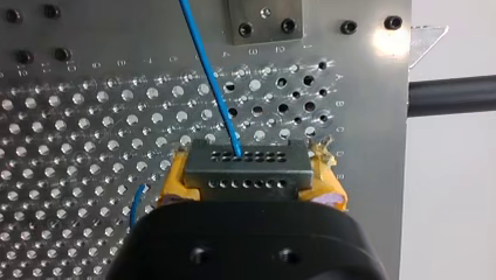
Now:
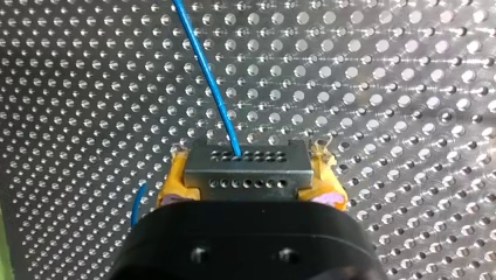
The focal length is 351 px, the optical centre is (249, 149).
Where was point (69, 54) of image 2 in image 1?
out of view
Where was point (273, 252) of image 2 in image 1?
on the gripper
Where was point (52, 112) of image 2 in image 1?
out of view
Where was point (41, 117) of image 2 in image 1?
out of view
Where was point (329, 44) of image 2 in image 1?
out of view
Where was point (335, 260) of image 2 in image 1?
on the gripper
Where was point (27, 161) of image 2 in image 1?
out of view
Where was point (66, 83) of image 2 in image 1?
out of view
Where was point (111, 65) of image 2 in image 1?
out of view
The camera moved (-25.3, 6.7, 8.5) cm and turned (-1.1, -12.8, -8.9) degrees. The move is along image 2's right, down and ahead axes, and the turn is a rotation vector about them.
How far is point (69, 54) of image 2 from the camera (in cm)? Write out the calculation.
Match in image 1: out of view, so can't triangulate
Depth by eye ~ 35.7 cm
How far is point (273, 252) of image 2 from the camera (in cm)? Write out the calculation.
Match in image 1: it moves with the camera, so can't triangulate
Depth by eye ~ 7.6 cm
